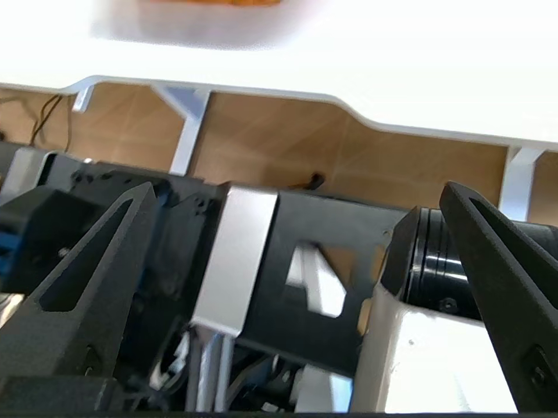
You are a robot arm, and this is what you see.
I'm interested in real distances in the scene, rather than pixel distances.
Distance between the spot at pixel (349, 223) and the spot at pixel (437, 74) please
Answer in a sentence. Measured in 3D, the distance from the spot at pixel (349, 223) to the spot at pixel (437, 74) is 17.6 cm.
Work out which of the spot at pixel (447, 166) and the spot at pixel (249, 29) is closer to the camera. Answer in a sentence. Of the spot at pixel (447, 166) and the spot at pixel (249, 29), the lower depth value goes to the spot at pixel (249, 29).
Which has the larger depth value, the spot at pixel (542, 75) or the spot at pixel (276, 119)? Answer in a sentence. Checking the spot at pixel (542, 75) against the spot at pixel (276, 119), the farther from the camera turns out to be the spot at pixel (276, 119).
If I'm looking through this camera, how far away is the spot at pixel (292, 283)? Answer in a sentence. The spot at pixel (292, 283) sits 32.7 cm from the camera.
